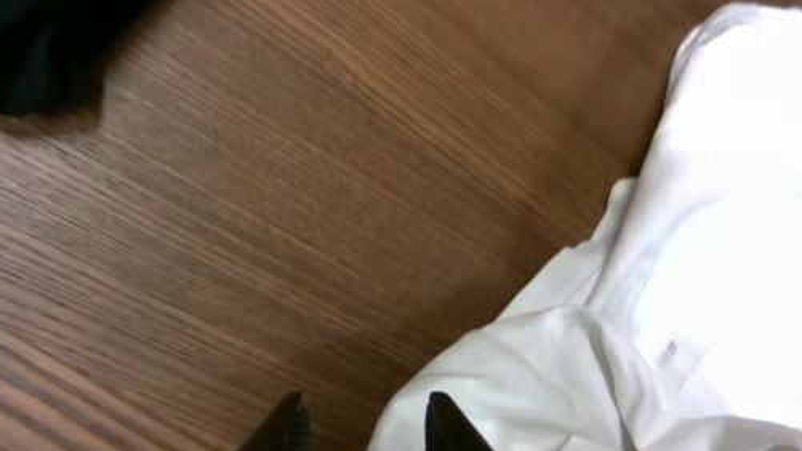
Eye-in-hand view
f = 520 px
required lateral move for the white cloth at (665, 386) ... right
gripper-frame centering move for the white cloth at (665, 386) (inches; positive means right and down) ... 4.6, 2.8
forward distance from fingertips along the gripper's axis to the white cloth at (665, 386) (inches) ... 3.4
